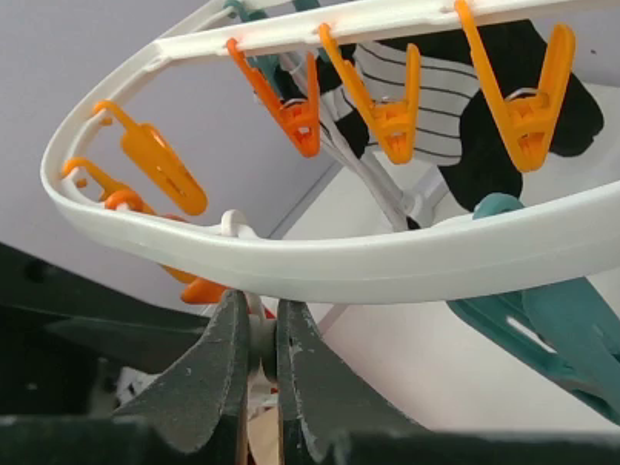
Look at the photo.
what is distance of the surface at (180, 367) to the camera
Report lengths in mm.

95

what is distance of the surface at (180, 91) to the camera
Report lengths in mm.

793

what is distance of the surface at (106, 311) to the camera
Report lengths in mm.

178

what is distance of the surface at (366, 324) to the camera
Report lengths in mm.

669

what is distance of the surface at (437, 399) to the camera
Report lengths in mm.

569

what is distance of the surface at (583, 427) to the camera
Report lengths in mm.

486

